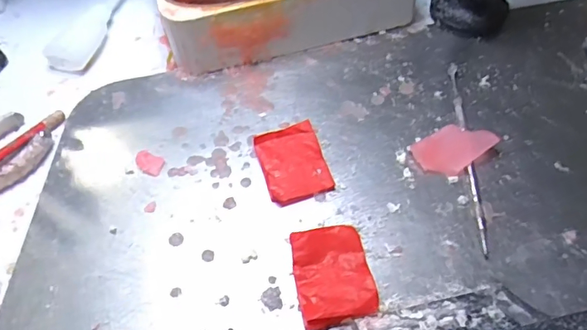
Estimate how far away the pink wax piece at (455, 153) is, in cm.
30.3
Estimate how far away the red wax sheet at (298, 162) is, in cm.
30.4
